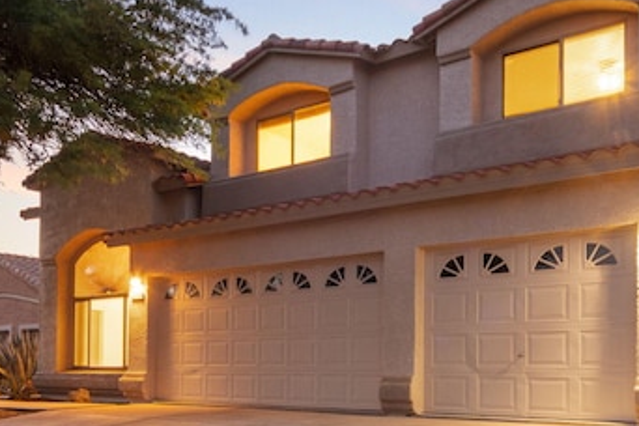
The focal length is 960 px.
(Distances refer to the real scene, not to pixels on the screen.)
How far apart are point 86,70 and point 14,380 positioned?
9.54 m

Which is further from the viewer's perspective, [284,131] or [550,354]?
[284,131]

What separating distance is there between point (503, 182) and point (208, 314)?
698 centimetres

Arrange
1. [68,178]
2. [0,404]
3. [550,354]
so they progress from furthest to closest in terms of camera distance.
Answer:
1. [0,404]
2. [68,178]
3. [550,354]

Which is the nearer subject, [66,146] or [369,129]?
[66,146]

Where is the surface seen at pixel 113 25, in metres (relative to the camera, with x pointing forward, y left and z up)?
(13.49, 2.90, 2.64)

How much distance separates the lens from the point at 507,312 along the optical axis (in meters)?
12.8

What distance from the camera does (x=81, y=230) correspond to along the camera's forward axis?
20.3m

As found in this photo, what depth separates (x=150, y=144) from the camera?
16.4 metres

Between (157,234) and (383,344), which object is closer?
(383,344)

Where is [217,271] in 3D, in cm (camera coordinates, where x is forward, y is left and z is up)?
(1736, 183, -105)

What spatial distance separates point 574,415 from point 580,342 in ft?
2.98

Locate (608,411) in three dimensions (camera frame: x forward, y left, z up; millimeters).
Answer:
(11733, -3525, -2426)

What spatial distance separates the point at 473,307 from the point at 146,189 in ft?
27.2

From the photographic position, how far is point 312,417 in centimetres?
1403

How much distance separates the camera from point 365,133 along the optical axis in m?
17.2

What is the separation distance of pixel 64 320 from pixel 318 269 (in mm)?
7762

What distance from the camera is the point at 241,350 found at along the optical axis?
16.8 m

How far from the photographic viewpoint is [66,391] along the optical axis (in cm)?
2036

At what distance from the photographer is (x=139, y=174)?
19199 mm

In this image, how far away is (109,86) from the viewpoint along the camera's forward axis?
47.7ft

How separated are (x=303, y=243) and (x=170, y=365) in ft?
13.6

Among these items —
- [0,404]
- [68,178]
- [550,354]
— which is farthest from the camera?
[0,404]
